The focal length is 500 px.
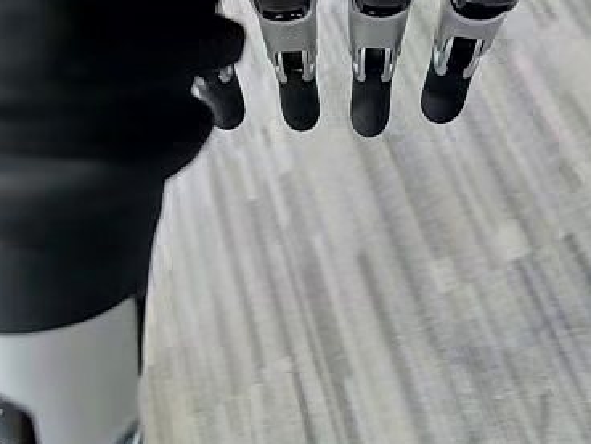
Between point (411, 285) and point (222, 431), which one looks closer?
point (411, 285)

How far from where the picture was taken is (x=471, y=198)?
0.72 metres

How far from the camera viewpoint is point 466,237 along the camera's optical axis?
2.346 ft

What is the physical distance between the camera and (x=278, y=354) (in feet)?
2.95

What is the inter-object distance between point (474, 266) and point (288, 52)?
62.1 centimetres

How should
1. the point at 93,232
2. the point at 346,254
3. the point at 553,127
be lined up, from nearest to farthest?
the point at 93,232 → the point at 553,127 → the point at 346,254

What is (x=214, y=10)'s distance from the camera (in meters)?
0.07

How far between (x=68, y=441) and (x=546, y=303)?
2.183 feet

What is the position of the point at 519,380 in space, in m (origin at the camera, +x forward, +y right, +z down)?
(0.636, 0.292, 0.206)

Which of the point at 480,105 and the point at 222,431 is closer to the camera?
the point at 480,105

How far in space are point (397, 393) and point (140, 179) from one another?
74.7cm

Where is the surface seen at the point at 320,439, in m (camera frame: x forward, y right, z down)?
(0.815, 0.041, 0.357)

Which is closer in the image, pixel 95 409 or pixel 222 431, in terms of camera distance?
pixel 95 409

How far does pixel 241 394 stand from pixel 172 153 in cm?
93.8

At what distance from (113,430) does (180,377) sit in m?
1.04

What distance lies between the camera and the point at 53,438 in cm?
7.4

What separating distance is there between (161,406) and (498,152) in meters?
0.84

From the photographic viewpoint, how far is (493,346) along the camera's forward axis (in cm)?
66.3

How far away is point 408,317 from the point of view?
751 mm

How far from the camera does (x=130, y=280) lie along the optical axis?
7.3cm

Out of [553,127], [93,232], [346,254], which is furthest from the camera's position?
[346,254]

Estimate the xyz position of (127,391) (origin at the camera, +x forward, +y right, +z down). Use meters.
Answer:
(0.083, -0.027, 0.027)

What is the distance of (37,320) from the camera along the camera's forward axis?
6.6 cm
